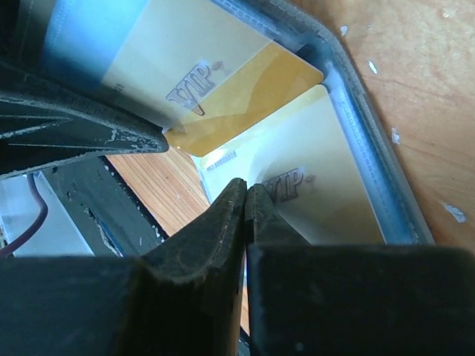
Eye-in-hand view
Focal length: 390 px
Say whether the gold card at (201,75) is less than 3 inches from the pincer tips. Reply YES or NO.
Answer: YES
